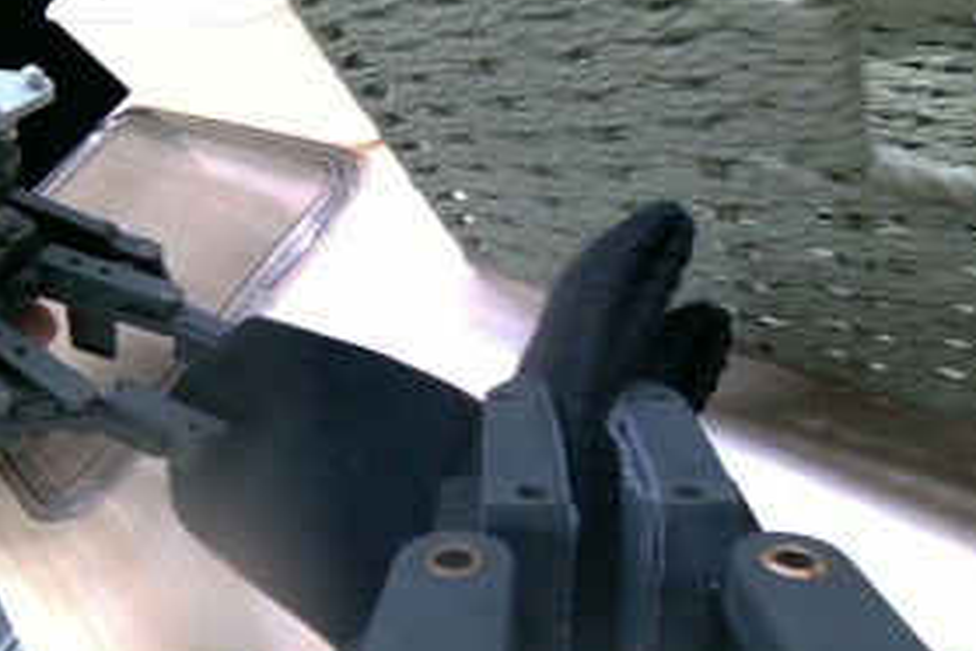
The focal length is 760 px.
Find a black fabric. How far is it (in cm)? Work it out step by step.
Position in the image: (313, 495)
Edge pixels: (245, 576), (359, 348)
Apparent size = sqrt((359 - 245)^2 + (576 - 348)^2) = 255 px
Actual size ≈ 7.9 cm
Distance = focal length * actual size / apparent size = 760 * 7.9 / 255 = 23.5 cm
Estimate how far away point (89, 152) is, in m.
0.52
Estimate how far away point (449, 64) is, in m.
0.18
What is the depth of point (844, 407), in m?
0.18
